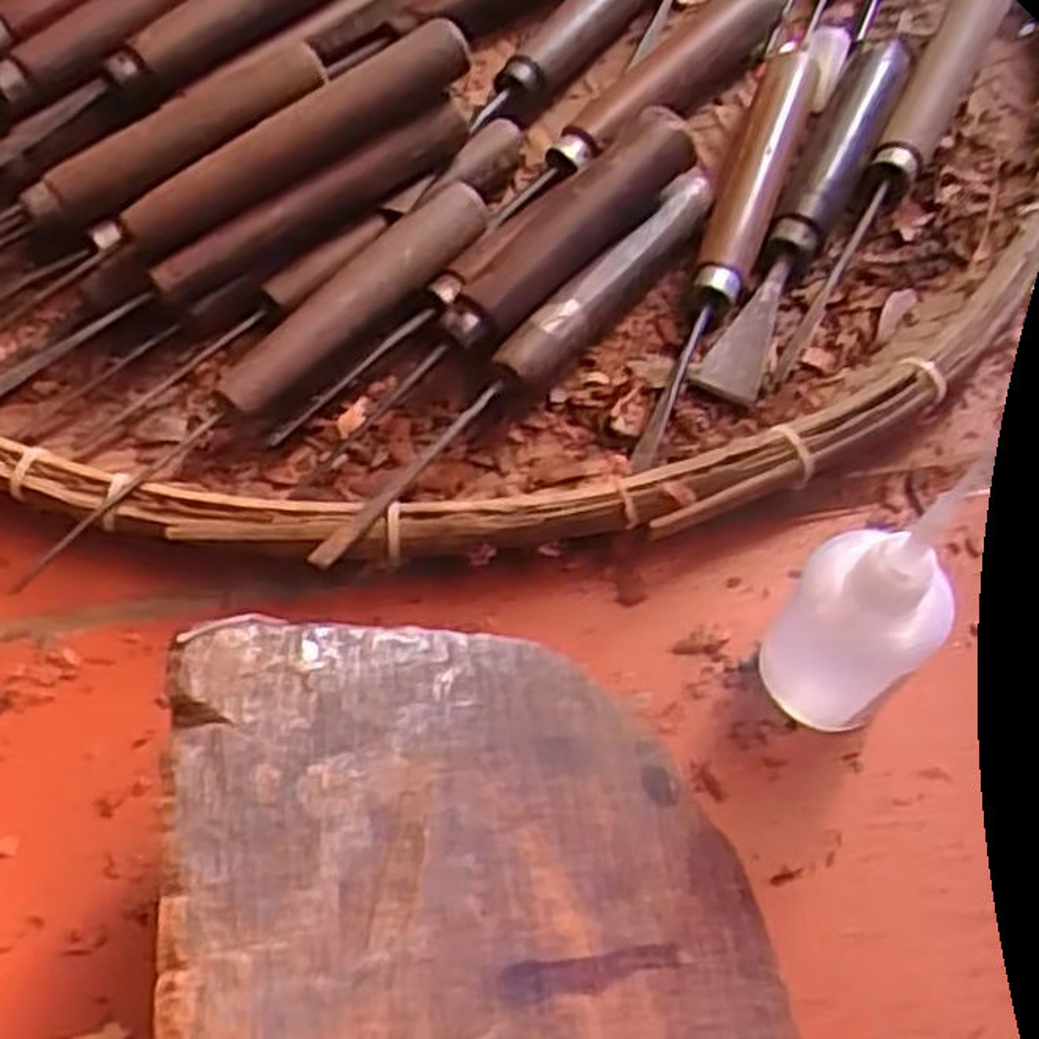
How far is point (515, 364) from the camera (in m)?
0.334
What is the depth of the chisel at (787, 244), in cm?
37.6
